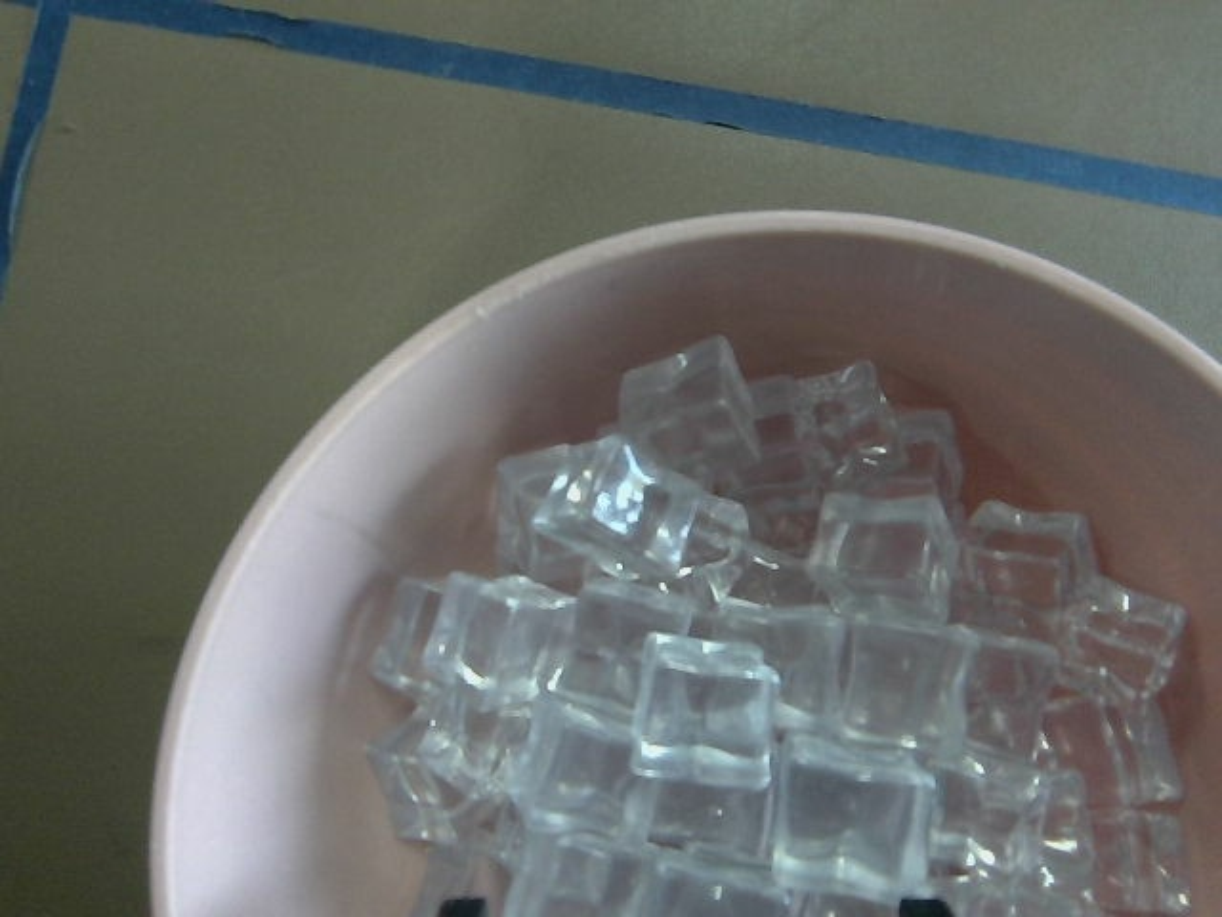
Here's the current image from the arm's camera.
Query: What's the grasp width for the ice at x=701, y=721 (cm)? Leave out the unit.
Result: 2.5
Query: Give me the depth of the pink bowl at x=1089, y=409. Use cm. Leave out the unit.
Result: 16.0
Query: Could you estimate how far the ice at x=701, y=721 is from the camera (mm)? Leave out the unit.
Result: 163
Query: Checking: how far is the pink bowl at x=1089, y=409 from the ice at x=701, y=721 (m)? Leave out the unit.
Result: 0.090
